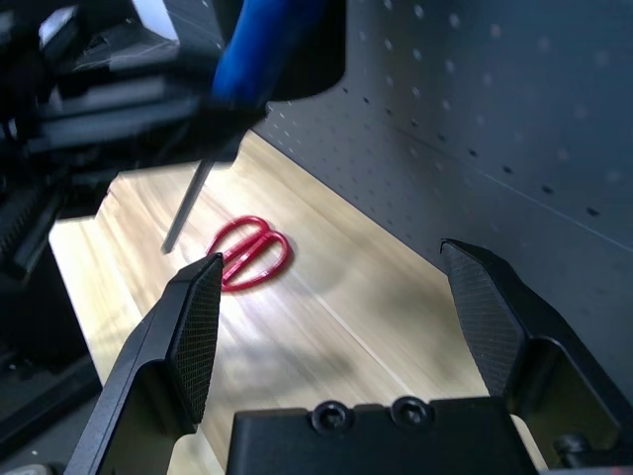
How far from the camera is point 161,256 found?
1.266 ft

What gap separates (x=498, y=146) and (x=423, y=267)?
0.146 meters

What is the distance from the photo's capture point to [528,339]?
78 mm

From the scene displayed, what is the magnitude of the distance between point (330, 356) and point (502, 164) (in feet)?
0.588

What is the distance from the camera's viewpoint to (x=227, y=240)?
385mm

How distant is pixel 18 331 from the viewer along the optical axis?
0.799m

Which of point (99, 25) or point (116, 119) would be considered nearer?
point (116, 119)

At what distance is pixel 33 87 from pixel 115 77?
0.030 meters

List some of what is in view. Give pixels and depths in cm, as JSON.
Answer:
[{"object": "red-handled scissors", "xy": [248, 259], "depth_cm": 36.1}]

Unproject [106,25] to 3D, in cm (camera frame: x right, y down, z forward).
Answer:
(-58.0, -59.9, 109.3)

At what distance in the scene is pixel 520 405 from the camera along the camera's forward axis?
87 mm

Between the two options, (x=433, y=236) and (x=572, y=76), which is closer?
(x=572, y=76)

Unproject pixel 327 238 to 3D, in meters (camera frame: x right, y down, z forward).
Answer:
(0.016, 0.002, 0.368)

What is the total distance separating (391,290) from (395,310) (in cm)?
1.8

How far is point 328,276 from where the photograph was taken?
1.119 ft

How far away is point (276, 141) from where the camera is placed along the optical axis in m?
0.451

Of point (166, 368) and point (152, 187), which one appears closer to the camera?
point (166, 368)

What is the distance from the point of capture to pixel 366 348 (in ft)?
0.970
